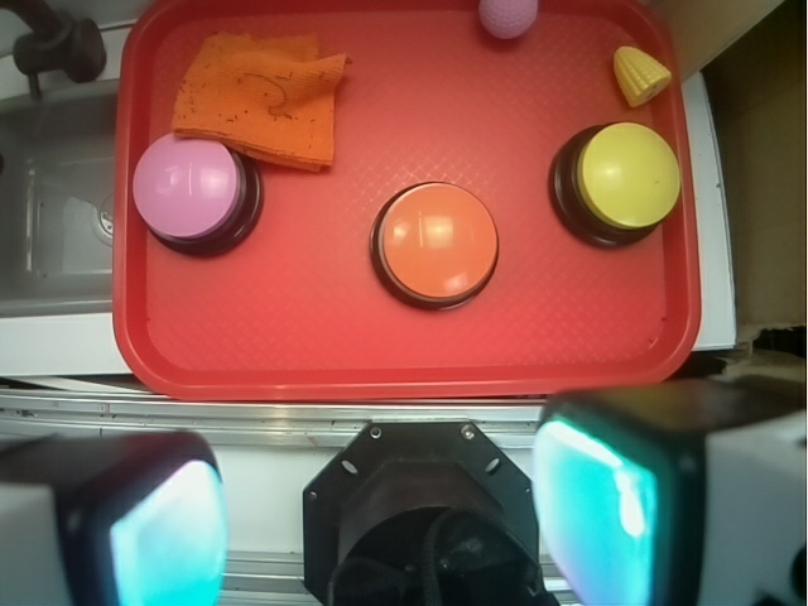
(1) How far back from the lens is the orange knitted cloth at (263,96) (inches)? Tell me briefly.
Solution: Looking through the camera, the orange knitted cloth at (263,96) is about 10.7in away.
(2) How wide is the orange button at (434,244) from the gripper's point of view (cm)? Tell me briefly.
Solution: A gripper closing on the orange button at (434,244) needs an opening of about 8.2cm.
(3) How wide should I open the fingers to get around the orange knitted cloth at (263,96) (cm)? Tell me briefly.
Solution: The width of the orange knitted cloth at (263,96) is 10.2cm.
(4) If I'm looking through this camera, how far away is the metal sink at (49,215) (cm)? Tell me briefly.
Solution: The estimated depth of the metal sink at (49,215) from the camera is 34.1cm.
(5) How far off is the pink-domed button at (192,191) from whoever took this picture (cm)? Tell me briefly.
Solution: In camera coordinates, the pink-domed button at (192,191) has a depth of 26.1cm.
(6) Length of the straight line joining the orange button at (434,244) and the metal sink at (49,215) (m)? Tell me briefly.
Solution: The distance of the orange button at (434,244) from the metal sink at (49,215) is about 0.334m.
